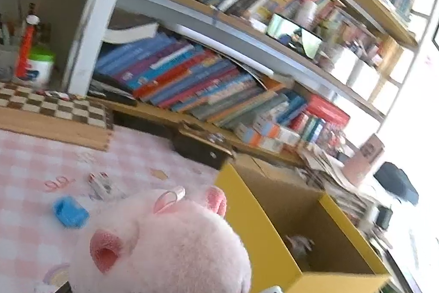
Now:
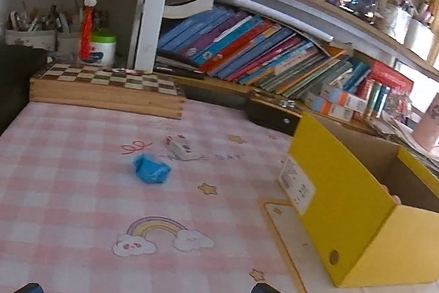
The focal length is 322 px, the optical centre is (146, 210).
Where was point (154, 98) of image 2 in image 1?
[82, 129]
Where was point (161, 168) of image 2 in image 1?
[80, 214]
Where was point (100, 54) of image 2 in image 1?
[36, 73]
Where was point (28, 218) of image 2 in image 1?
out of view
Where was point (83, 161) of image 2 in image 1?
[7, 200]
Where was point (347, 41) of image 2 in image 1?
[287, 73]
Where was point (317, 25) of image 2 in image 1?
[258, 58]
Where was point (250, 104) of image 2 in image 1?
[178, 137]
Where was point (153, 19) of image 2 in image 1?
[93, 42]
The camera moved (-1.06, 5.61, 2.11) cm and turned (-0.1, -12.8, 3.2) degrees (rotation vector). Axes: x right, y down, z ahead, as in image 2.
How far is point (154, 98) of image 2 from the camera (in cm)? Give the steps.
In image 1: (82, 129)
Lens distortion: too large to triangulate
Depth by eye ≈ 54.4 cm
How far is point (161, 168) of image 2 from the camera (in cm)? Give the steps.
In image 1: (80, 214)
Lens distortion: small
With the camera's turn undone = (80, 214) rotated by (0.1, 12.8, -3.2) degrees = (153, 215)
Shift in y = 215 - 168 = 47 px
Pixels from centre = 215 - 210 = 5 px
Depth = (focal length * move down - pixels from centre * move ahead) / shift = (322 * 5.61 - 5 * 2.11) / 47 = (1806.42 - 10.55) / 47 = 1795.87 / 47 = 38.2 cm
